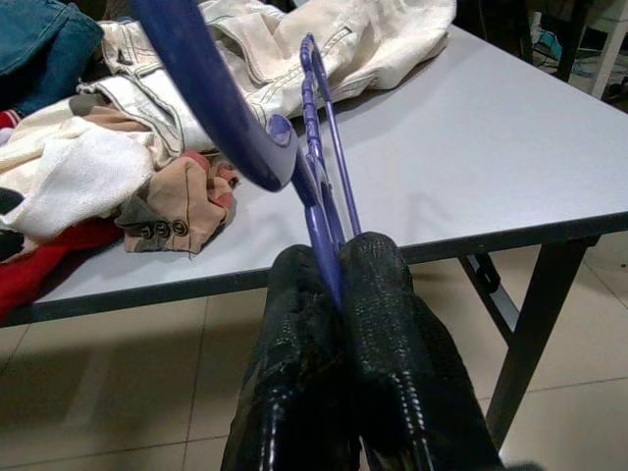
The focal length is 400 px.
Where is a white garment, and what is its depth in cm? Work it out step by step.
Pixel: (90, 172)
Edges: (47, 239), (115, 131)
Apparent size = sqrt((115 - 47)^2 + (239 - 131)^2) = 128 px
Physical size ≈ 7.6 cm
Depth = focal length * physical size / apparent size = 400 * 7.6 / 128 = 23.8 cm
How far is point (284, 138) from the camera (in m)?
0.072
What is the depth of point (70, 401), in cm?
86.8
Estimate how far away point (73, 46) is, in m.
0.358
